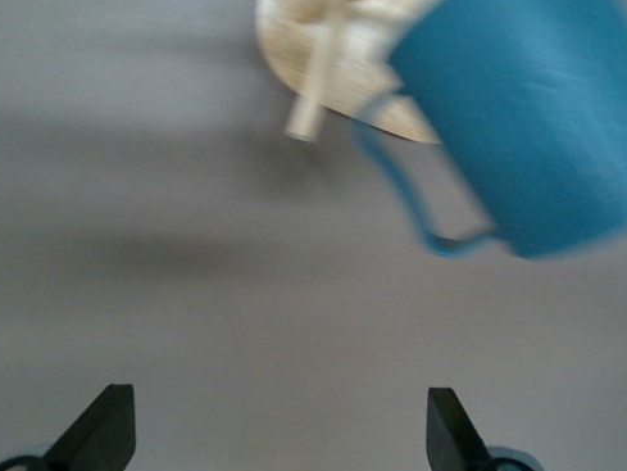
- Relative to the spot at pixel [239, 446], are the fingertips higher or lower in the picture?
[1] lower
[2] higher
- 2
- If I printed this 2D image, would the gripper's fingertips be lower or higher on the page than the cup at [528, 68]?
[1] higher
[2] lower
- 2
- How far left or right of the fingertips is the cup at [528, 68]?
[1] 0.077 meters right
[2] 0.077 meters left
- 1
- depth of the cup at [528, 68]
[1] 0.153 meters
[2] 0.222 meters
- 1
